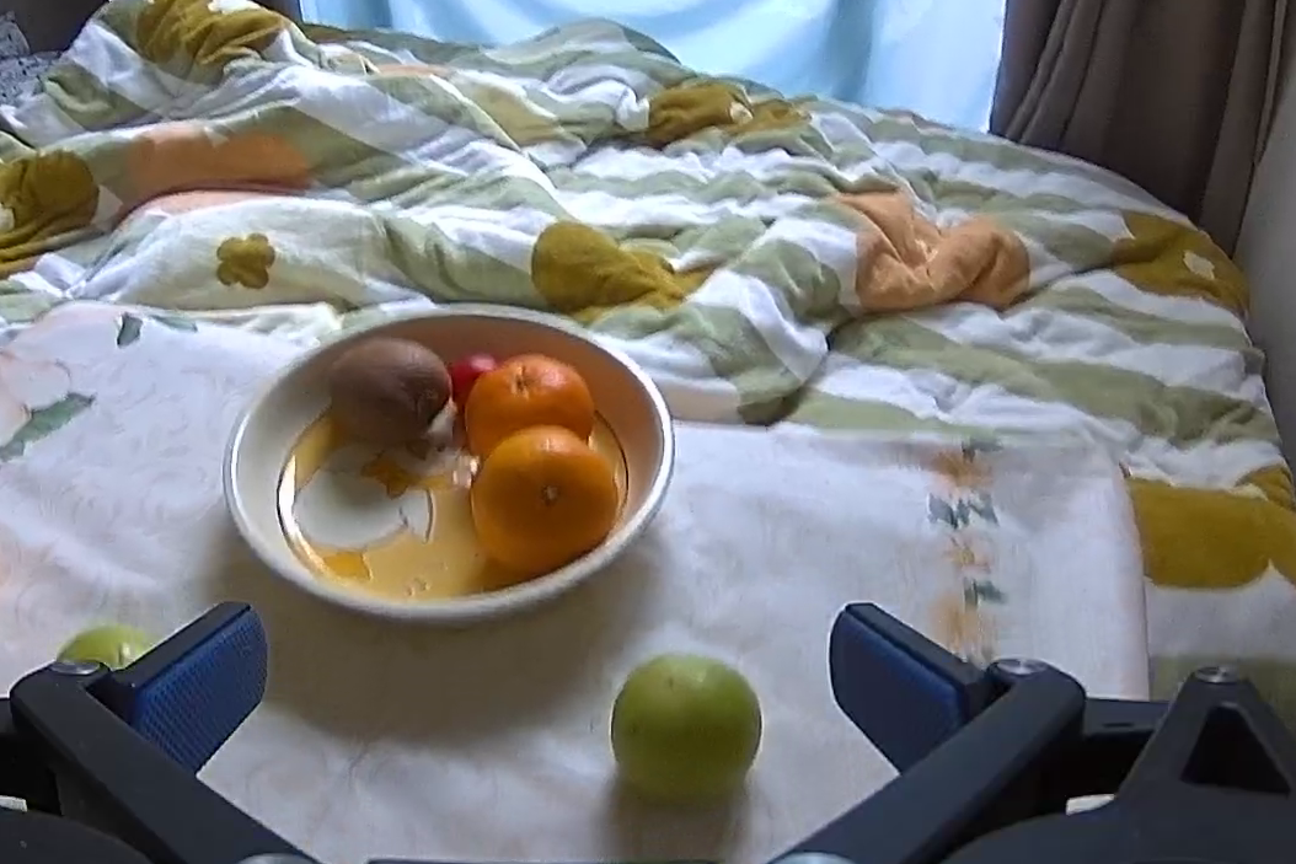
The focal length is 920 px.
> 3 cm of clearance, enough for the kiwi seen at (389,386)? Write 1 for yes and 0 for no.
0
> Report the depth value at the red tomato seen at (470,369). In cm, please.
44
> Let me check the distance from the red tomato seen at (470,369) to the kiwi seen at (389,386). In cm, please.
5
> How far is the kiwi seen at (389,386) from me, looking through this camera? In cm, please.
42
